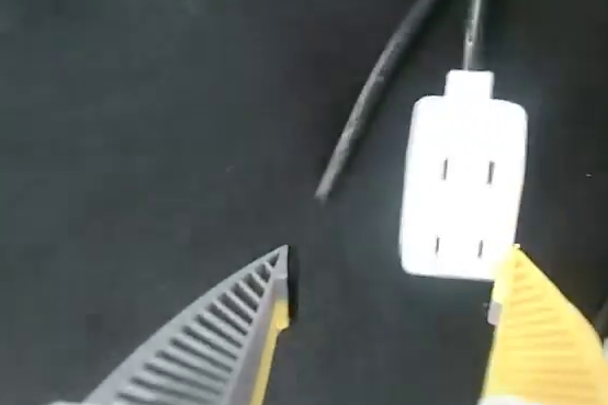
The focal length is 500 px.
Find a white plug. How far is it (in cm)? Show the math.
Pixel: (466, 149)
Endpoints: (455, 276), (473, 72)
Size in the image = sqrt((473 - 455)**2 + (276 - 72)**2) = 205 px
Actual size ~ 5.7 cm
Distance from the camera = focal length * actual size / size in the image = 500 * 5.7 / 205 = 13.9 cm
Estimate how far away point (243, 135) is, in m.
0.16
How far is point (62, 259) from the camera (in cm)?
17.3
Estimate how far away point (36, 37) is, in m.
0.16
